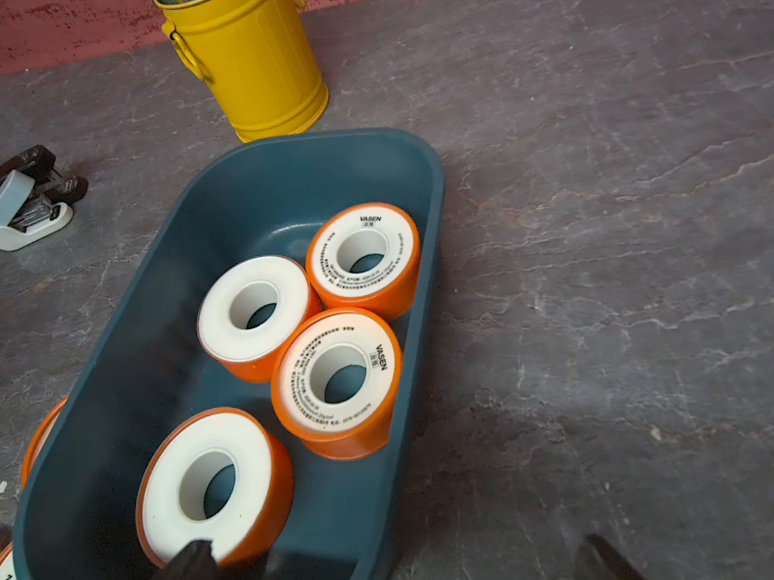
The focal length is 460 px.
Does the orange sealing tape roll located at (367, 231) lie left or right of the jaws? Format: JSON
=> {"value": "left"}
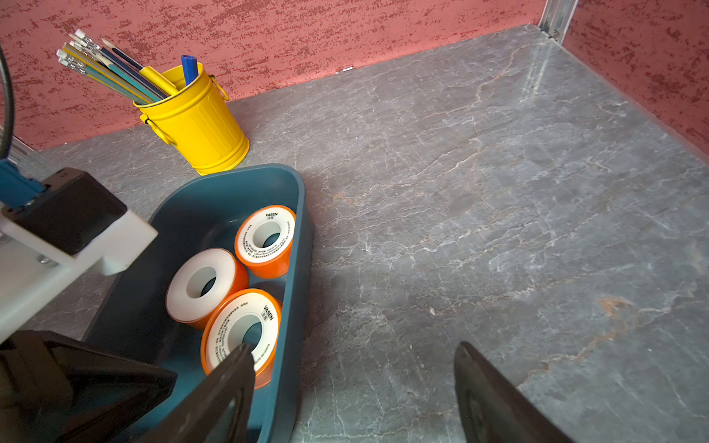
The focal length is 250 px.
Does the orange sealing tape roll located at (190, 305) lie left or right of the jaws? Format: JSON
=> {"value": "left"}
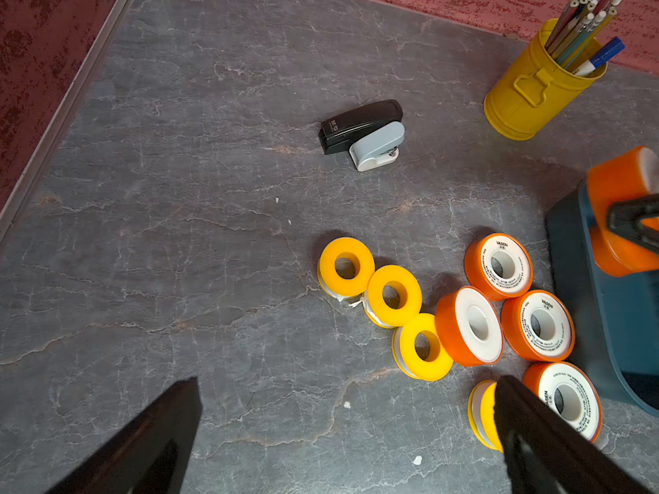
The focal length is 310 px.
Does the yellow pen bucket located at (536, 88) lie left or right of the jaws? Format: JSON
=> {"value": "right"}
